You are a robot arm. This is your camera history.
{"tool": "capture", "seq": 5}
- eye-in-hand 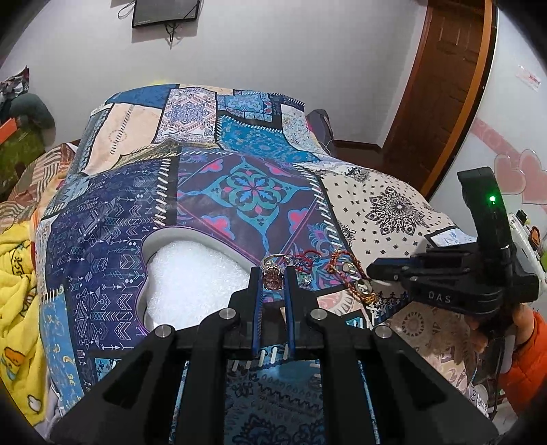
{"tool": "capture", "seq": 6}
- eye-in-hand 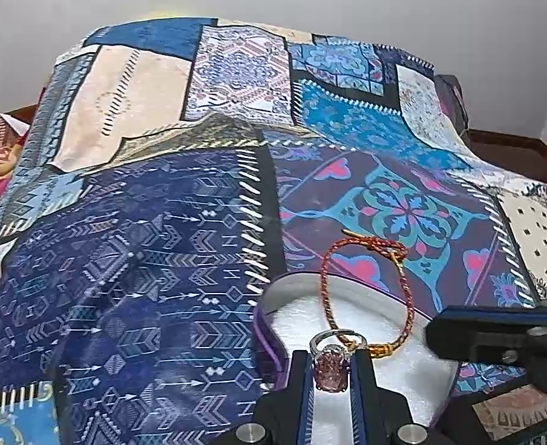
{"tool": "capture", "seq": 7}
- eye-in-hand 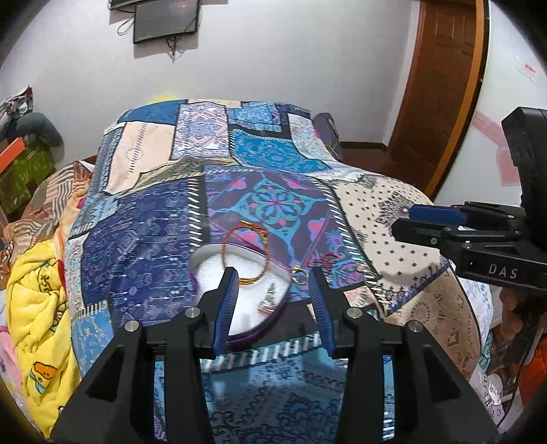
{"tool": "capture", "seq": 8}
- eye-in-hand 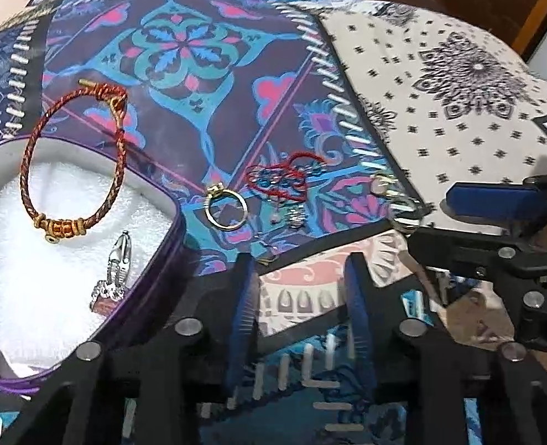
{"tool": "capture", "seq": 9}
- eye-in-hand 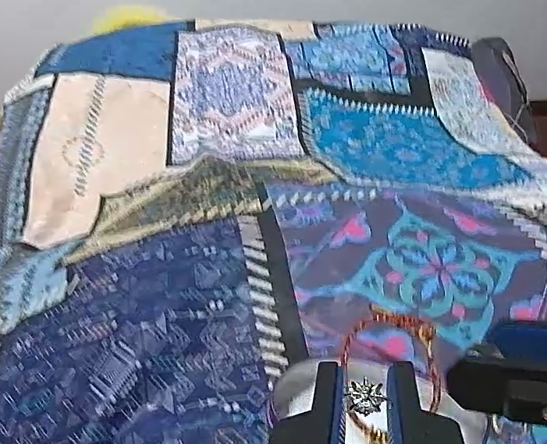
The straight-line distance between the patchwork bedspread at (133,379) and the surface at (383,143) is 47.5 cm.
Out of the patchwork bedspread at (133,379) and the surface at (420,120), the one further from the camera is the surface at (420,120).
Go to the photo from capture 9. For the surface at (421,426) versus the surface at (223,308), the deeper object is the surface at (223,308).
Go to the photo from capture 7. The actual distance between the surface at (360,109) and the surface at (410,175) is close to 79.9 cm.
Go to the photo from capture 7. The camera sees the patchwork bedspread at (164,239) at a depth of 23.1 cm.
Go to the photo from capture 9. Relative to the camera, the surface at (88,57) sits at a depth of 64.5 cm.
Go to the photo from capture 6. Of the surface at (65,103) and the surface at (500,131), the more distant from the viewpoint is the surface at (500,131).
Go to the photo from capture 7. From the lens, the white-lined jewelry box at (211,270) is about 19.5 cm away.
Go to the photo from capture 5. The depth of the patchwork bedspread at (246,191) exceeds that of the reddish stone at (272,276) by 12.2 cm.
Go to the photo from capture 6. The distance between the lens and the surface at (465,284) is 23.0 cm.
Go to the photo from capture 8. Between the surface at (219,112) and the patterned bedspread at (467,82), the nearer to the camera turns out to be the surface at (219,112).
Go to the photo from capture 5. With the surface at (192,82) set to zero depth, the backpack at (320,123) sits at 35.6 cm.
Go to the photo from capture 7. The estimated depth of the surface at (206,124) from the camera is 59.8 cm.
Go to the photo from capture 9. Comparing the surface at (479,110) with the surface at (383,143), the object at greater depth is the surface at (479,110).
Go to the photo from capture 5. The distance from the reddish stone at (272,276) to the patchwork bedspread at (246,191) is 14.4 cm.
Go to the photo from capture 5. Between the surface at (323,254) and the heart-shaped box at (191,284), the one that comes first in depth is the heart-shaped box at (191,284).
